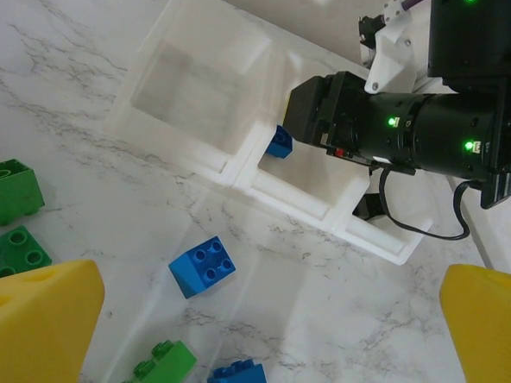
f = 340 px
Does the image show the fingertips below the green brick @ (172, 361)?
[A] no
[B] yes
[A] no
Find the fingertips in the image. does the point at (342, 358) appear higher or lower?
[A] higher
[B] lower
[B] lower
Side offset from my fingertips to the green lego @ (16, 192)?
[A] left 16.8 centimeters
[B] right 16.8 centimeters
[A] left 16.8 centimeters
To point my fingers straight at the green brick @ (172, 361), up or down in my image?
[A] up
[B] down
[B] down
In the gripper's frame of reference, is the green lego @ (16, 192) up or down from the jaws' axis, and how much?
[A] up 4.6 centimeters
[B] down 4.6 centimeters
[B] down 4.6 centimeters
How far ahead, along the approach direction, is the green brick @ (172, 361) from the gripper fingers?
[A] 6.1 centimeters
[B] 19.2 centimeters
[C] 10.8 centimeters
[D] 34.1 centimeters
[A] 6.1 centimeters
